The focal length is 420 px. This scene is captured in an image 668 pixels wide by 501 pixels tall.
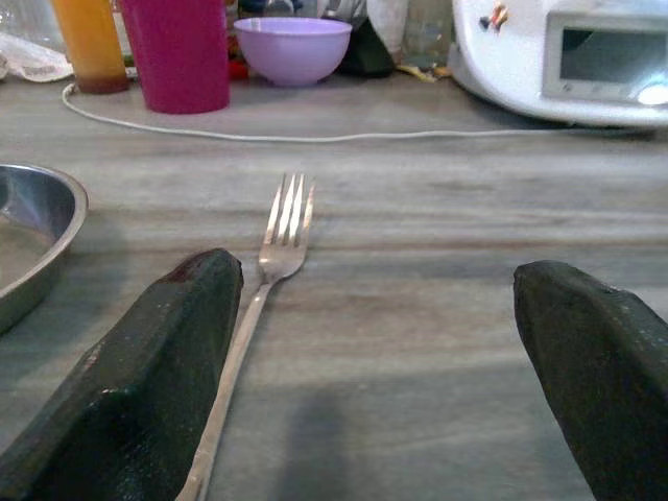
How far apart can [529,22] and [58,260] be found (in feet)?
1.39

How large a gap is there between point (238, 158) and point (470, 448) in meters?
0.26

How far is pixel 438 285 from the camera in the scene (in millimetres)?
195

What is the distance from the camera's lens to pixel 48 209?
8.22 inches

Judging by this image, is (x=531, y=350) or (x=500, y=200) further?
(x=500, y=200)

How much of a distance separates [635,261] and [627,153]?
184mm

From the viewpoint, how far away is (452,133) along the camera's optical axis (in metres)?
0.38

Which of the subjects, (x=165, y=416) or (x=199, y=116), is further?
(x=199, y=116)

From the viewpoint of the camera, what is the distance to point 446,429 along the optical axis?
0.437ft

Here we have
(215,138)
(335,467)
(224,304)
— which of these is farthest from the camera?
(215,138)

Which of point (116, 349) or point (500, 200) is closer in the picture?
point (116, 349)

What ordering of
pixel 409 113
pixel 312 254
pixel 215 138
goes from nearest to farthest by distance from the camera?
pixel 312 254 → pixel 215 138 → pixel 409 113

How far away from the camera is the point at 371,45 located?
54.5 centimetres

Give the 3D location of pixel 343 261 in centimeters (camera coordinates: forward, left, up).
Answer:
(20.8, -0.6, -0.9)

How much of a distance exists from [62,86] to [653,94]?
1.982 ft

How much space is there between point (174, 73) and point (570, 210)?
347 millimetres

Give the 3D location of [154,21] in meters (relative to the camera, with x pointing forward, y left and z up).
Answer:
(0.362, 0.152, 0.190)

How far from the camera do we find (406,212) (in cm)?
25.3

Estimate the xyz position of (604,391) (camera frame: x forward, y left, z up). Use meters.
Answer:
(0.069, -0.045, -0.024)

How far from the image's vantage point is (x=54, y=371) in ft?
0.48

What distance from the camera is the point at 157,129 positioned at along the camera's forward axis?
36.5cm

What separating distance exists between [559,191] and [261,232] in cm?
20.4

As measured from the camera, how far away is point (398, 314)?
6.99 inches
